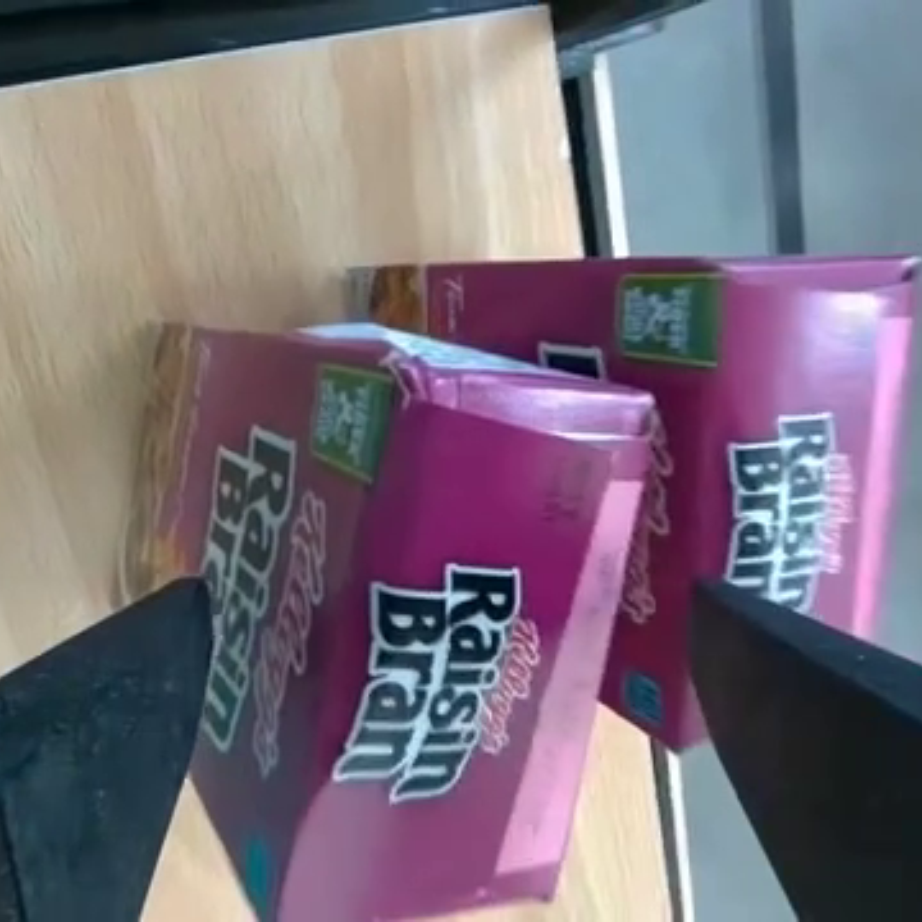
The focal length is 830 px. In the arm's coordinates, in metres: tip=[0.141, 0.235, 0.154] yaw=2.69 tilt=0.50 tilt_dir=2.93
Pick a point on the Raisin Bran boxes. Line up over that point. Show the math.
Raisin Bran boxes: pixel (510, 603)
Where the gripper would land: (452, 613)
Offset right in the picture ≈ 0.002 m
Offset up in the picture ≈ 0.005 m
Picture right, in the arm's axes = (cos(yaw), sin(yaw)) = (cos(2.69), sin(2.69)) = (-0.900, 0.436)
Picture up, in the arm's axes = (-sin(yaw), cos(yaw)) = (-0.436, -0.900)
Move = offset right × picture right + offset up × picture up = 0.002 × (-0.900, 0.436) + 0.005 × (-0.436, -0.900) = (-0.004, -0.004) m
New position = tip + move = (0.141, 0.235) + (-0.004, -0.004) = (0.137, 0.231) m
Distance to move = √((-0.004)² + (-0.004)²) = 0.006 m
Lined up before moving (within 0.02 m)? 0.006 < 0.02, so yes
